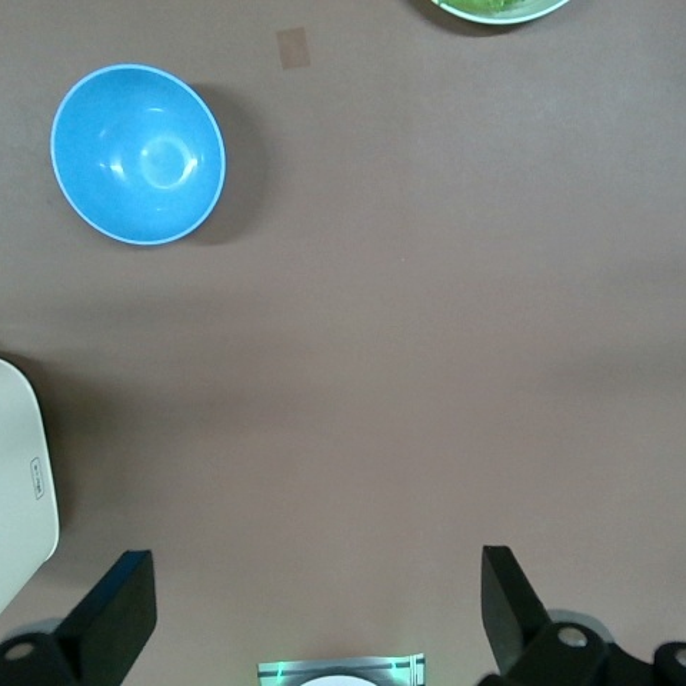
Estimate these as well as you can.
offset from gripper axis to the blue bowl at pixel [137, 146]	Left 7 inches, up 8 inches
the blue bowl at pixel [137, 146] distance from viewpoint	19 inches
